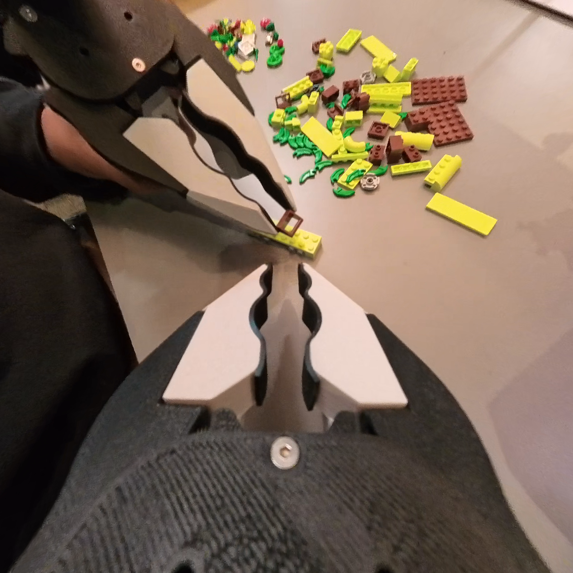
For this image, determine the depth of the spot at (160, 257). 22.0 cm
Say whether the spot at (348, 125) is located less than 10 cm from the camera that shot this. nope
distance the spot at (121, 427) and the spot at (348, 125) 28.4 cm
Looking at this photo, is the spot at (30, 61) or the spot at (443, 395) farther from where the picture was taken? the spot at (30, 61)
